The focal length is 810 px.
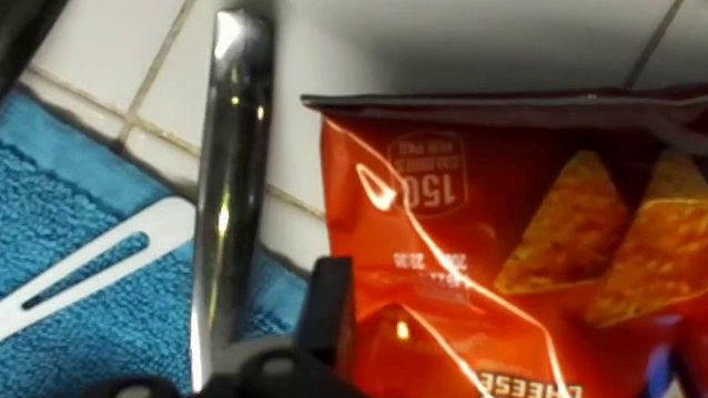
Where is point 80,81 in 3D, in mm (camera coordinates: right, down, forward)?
(-68, -30, 210)

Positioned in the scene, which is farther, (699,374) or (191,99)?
(191,99)

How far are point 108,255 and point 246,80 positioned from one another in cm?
5.9

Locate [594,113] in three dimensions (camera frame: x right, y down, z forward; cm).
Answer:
(5.9, -2.1, 19.4)

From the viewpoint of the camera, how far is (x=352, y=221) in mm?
192

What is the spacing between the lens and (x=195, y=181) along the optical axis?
217 mm

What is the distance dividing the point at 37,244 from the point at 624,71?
158 mm

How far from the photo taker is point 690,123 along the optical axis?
19.3cm

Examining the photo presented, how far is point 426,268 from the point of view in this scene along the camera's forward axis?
7.36 inches

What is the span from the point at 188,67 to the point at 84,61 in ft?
0.082

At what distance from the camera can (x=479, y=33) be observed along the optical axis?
0.209m

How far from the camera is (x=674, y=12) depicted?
20.8cm

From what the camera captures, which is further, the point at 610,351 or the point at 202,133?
the point at 202,133

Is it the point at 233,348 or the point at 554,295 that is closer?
the point at 554,295

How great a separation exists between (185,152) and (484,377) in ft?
0.311

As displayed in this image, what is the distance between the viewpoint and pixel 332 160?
190 mm

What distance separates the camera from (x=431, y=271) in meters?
0.187

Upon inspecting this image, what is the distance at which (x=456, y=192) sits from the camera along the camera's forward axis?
18.3 centimetres

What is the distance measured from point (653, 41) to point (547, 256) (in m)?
0.072

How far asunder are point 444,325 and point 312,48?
0.078m

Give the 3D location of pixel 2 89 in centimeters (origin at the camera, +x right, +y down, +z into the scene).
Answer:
(-8.3, -2.6, 20.2)
